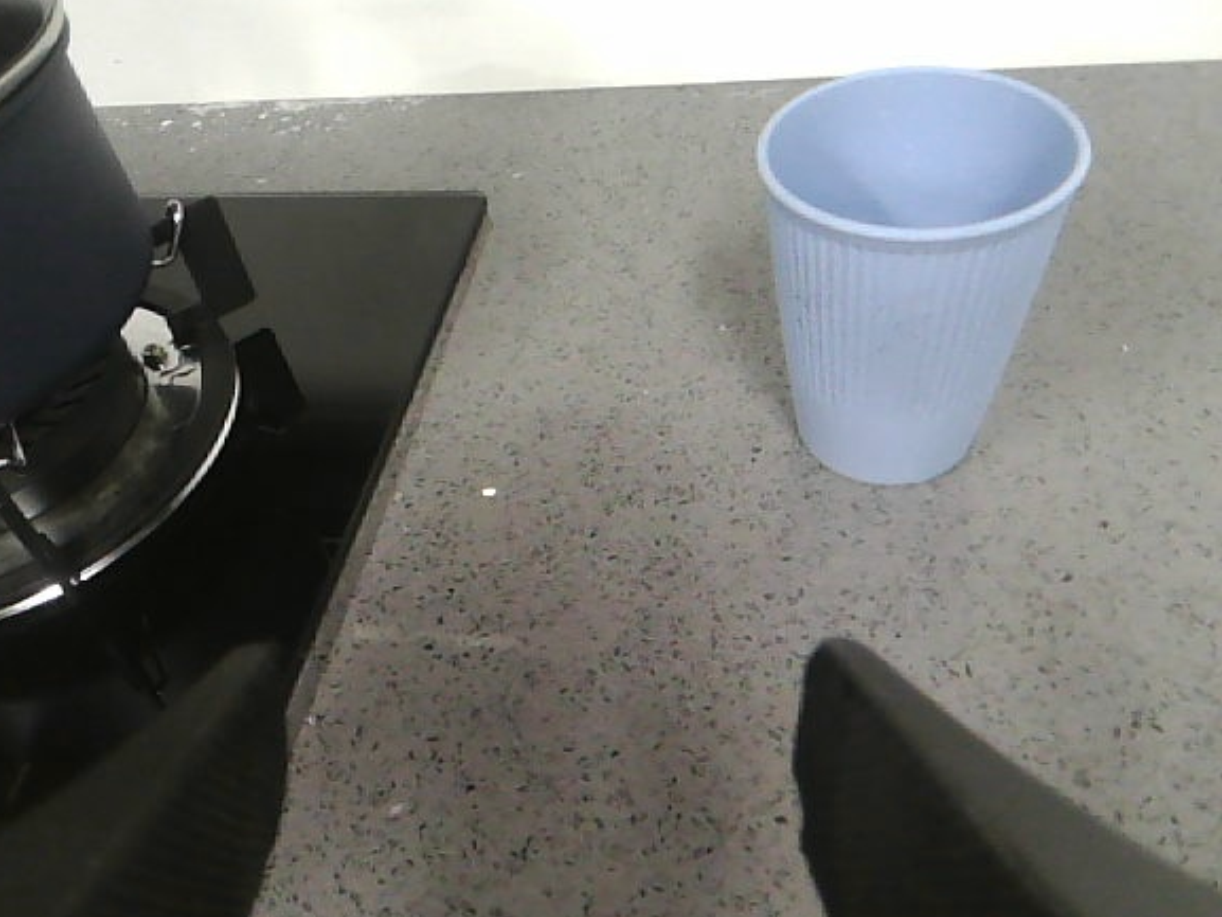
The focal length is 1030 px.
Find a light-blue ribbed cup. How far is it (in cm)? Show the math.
Position in the image: (920, 183)
Opposite edges: (805, 440), (958, 70)
Apparent span = √((958 - 805)² + (440 - 70)²) = 400 px
Physical span ≈ 11.6 cm
Depth = focal length · physical span / apparent span = 1030 · 11.6 / 400 = 29.9 cm
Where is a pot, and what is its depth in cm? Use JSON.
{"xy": [7, 225], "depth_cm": 28.4}
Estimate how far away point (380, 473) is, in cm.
36.5
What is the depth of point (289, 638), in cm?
31.6
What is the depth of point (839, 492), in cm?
33.0
